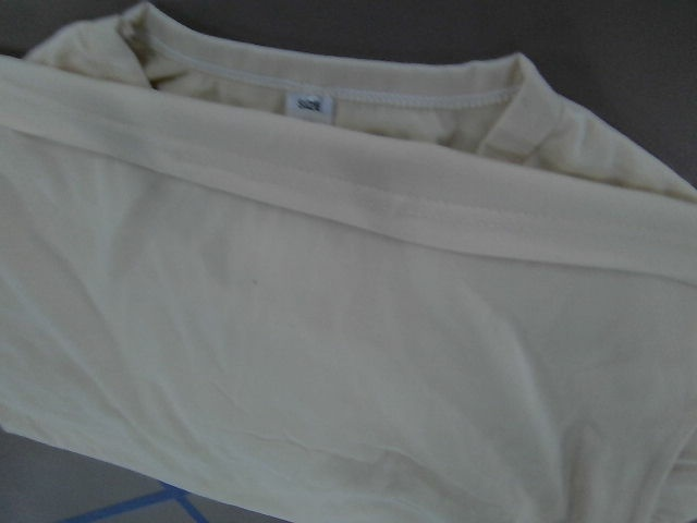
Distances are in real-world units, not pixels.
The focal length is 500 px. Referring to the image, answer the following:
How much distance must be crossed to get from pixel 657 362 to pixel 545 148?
0.385ft

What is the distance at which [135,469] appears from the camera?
1.132ft

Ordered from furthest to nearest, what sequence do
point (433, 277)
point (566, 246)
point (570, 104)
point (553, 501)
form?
point (553, 501) → point (433, 277) → point (566, 246) → point (570, 104)

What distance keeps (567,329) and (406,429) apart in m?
0.103

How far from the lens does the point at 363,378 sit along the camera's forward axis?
27.4cm

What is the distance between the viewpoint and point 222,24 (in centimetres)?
20.8

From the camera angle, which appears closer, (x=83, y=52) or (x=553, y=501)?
(x=83, y=52)

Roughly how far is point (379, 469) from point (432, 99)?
207 millimetres

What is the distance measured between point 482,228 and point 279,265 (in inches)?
4.02

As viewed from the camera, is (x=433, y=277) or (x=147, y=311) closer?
(x=433, y=277)

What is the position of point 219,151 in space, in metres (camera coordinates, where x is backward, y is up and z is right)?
(-0.230, 0.049, -0.060)

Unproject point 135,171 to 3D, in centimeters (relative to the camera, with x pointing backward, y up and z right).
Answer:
(-24.3, 4.3, -10.3)

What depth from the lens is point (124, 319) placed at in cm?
29.1

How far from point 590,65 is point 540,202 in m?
0.053

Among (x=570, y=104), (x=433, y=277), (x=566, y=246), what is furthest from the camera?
(x=433, y=277)

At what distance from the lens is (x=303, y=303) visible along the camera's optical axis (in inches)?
10.41

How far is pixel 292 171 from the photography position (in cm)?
22.5

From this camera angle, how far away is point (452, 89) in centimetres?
19.9

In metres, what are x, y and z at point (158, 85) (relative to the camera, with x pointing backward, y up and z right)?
(-0.227, 0.079, -0.086)

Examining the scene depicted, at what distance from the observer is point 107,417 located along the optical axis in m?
0.332

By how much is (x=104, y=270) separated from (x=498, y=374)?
8.53 inches

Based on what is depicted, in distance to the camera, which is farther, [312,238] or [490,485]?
[490,485]

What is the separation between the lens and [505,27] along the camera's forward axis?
18.8 cm
